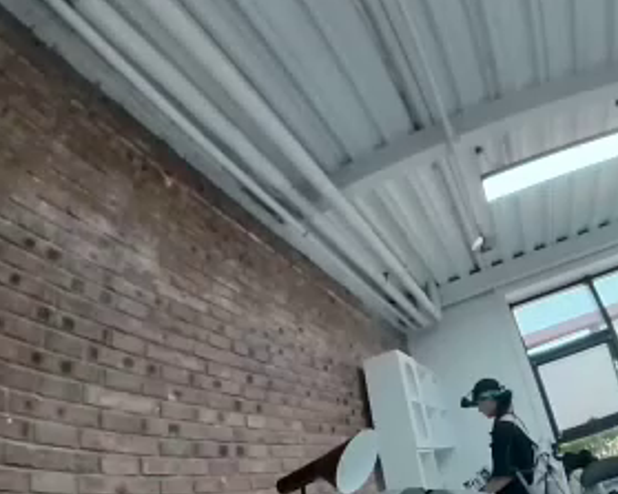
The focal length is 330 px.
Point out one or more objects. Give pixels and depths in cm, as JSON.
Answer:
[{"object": "lamp", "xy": [337, 468], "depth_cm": 59.7}]

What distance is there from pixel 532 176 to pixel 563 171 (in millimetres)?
206

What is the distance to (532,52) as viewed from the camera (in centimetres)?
148.0

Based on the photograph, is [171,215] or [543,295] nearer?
[171,215]

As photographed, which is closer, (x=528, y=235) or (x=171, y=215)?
(x=171, y=215)

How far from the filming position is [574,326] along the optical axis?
2.513m

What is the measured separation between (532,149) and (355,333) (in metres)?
1.819

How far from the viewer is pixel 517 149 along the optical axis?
1981 millimetres

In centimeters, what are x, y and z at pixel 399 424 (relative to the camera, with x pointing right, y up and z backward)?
(49.3, -104.0, -173.4)

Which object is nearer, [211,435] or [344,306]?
[211,435]

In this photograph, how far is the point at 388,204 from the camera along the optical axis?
2.399 meters

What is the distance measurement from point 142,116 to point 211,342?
978 mm

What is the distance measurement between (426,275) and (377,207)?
3.688 feet

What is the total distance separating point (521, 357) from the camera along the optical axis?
2.477m

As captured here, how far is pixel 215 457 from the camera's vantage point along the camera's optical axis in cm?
102.0

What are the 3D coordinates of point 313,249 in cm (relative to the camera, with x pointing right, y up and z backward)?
(2.6, -1.3, -219.4)

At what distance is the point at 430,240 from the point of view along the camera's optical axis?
274.6 cm

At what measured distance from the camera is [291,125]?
1937 mm
